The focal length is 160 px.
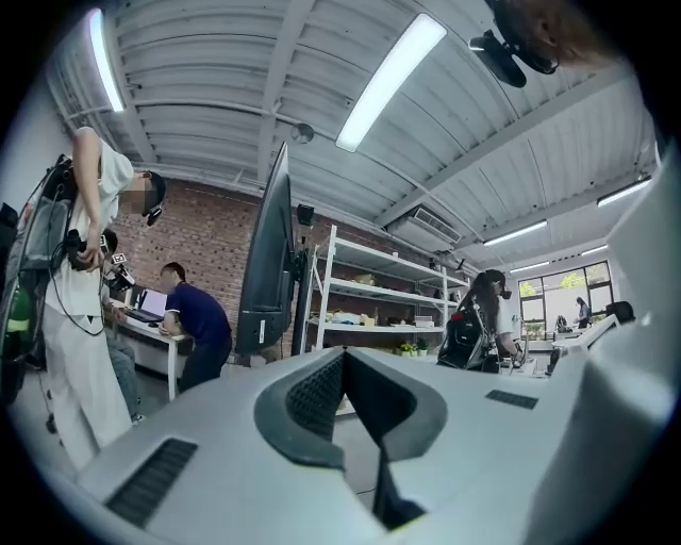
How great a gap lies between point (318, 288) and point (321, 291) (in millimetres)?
493

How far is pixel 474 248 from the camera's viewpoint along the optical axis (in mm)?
3170

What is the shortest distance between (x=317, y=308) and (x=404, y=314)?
1.549 meters

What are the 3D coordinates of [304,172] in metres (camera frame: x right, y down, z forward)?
(-0.489, -1.339, 1.982)

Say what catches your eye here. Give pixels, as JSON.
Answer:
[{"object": "dark screen", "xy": [268, 256]}]

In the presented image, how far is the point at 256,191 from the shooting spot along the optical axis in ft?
5.958

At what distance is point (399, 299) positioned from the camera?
7.211ft

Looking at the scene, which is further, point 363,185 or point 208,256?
point 363,185

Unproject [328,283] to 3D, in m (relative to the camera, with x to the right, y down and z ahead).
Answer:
(-0.111, 0.123, 1.448)

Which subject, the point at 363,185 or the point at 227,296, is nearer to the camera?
the point at 227,296

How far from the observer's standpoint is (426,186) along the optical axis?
1821 millimetres

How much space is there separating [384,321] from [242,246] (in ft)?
6.826

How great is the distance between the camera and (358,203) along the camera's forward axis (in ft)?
8.206

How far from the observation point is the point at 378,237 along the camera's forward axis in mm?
2700

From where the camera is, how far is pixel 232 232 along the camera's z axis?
1.744 metres

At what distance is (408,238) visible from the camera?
8.970ft

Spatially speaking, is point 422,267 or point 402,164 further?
point 422,267

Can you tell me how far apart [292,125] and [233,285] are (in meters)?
1.893
